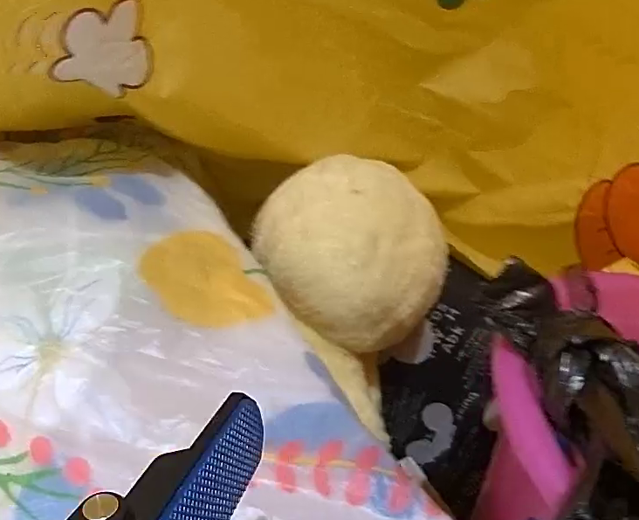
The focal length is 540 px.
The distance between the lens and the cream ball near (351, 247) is 33.7 cm.
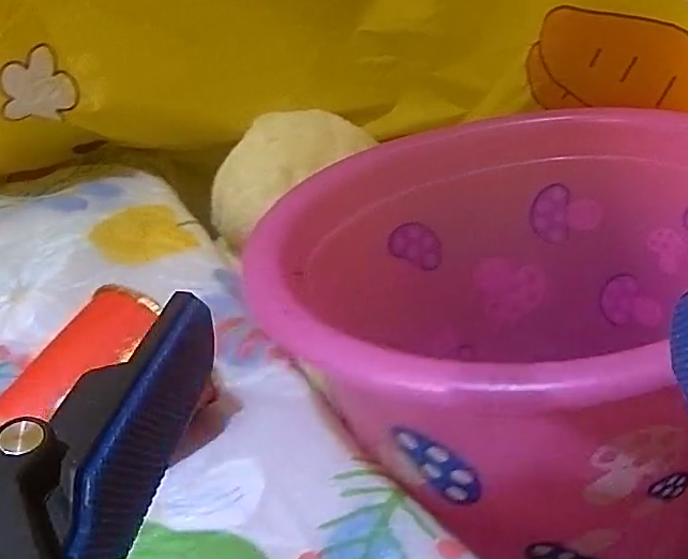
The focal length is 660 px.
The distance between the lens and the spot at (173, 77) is 51.3 cm.
